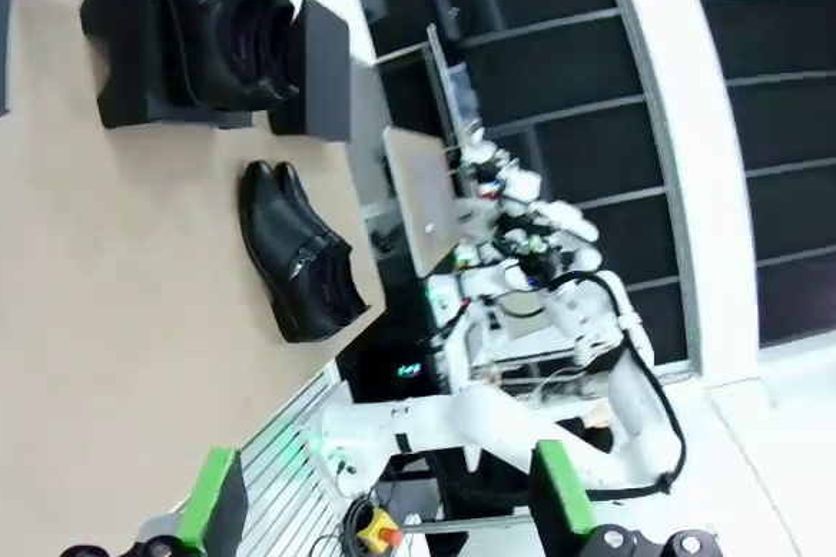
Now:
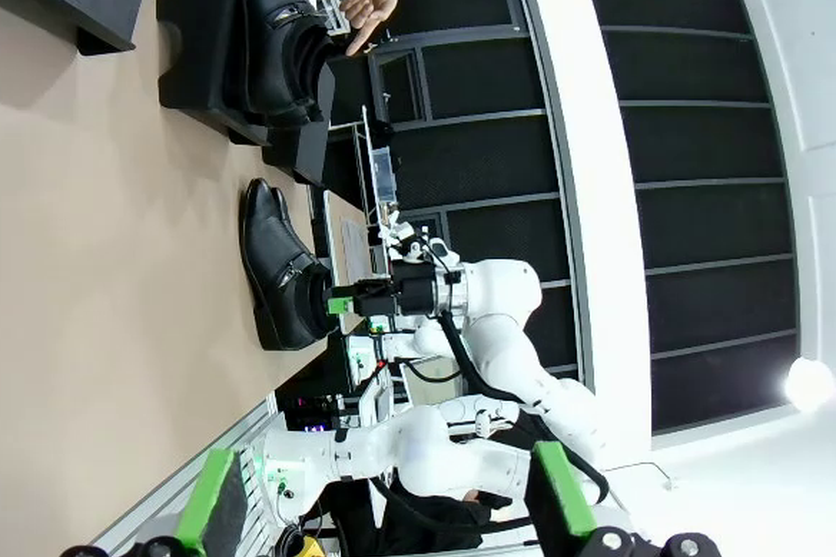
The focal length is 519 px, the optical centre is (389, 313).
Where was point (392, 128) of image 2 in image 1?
[465, 43]
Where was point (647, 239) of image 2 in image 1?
[746, 139]
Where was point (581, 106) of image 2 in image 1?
[657, 3]
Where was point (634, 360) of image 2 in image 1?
[737, 269]
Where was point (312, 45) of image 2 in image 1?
[263, 12]
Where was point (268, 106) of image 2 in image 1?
[220, 97]
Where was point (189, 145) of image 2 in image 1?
[154, 154]
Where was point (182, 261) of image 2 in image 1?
[158, 287]
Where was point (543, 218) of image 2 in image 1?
[634, 122]
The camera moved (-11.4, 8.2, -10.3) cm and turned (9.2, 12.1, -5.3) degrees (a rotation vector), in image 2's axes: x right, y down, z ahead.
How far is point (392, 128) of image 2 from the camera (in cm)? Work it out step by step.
Same point in image 1: (465, 43)
Lens distortion: too large to triangulate
Estimated depth ≈ 490.2 cm
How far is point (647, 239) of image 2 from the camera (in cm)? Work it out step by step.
Same point in image 1: (746, 139)
Lens distortion: too large to triangulate
Estimated depth ≈ 429.5 cm
